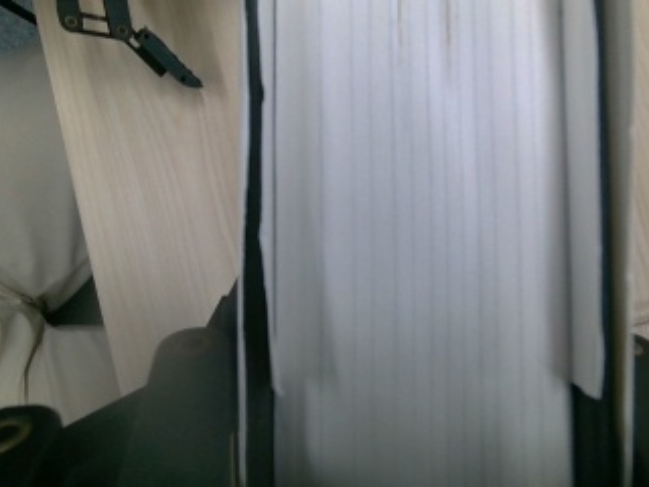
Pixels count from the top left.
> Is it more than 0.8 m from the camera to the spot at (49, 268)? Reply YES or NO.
NO.
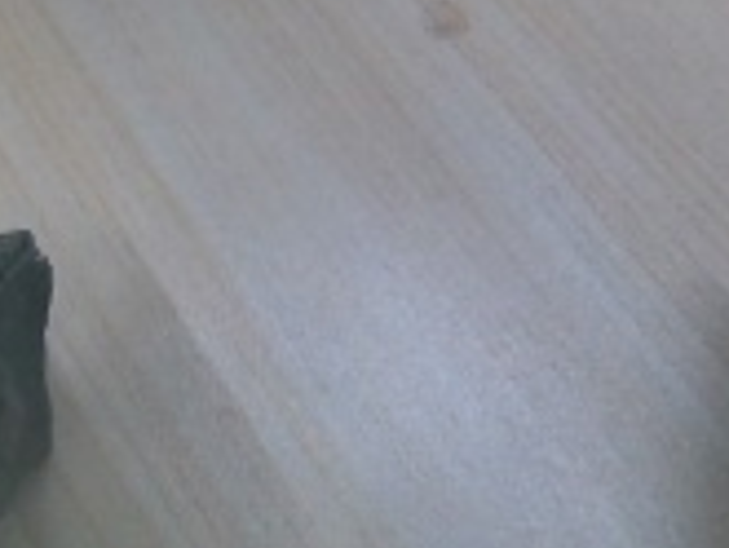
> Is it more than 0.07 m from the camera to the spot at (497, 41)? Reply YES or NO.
YES.
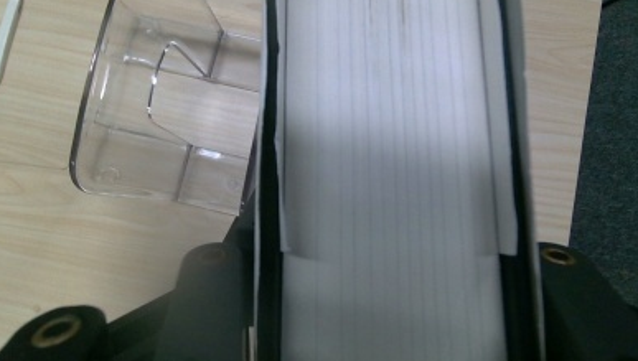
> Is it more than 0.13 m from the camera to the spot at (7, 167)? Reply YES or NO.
YES.
